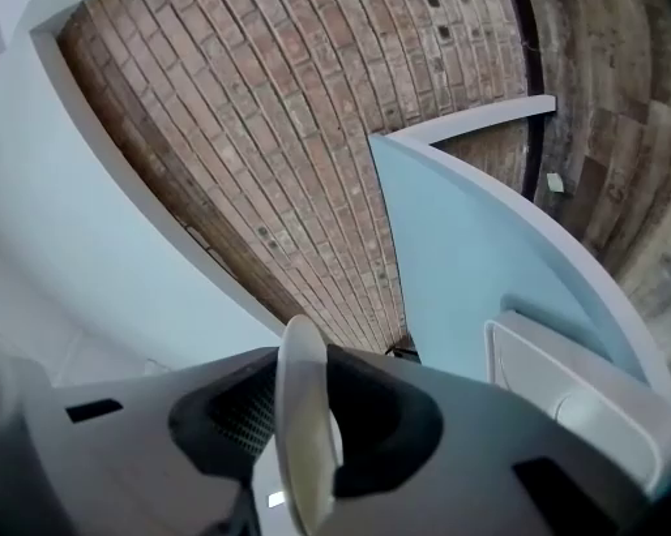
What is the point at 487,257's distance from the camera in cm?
22.2

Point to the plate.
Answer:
[302,428]

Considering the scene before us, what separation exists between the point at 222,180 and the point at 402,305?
115.5cm

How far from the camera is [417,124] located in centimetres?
50.2

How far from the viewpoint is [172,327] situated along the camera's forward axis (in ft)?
2.847

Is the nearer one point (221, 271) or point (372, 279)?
point (221, 271)

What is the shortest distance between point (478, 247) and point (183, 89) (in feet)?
2.489

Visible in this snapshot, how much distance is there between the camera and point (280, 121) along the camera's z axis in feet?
1.477

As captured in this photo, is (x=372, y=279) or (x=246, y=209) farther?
(x=372, y=279)

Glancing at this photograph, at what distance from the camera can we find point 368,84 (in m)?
0.410

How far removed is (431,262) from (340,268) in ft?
1.606

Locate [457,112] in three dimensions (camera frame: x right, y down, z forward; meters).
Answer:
(0.388, -0.459, 0.458)

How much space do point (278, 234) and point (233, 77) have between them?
53.4 cm

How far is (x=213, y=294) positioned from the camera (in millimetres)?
704

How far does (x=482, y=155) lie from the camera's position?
595 mm

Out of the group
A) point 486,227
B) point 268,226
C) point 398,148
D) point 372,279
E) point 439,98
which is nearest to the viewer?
point 486,227

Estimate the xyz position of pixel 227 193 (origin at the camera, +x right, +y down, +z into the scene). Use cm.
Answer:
(-35.8, -24.8, 57.2)

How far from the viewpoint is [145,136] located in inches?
14.46
